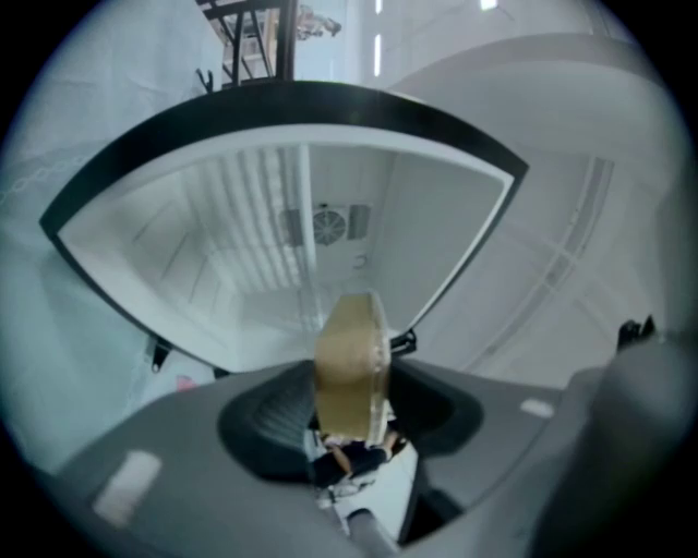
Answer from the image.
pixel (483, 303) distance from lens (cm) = 230.8
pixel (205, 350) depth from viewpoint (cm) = 20.6
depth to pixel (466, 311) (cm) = 266.5
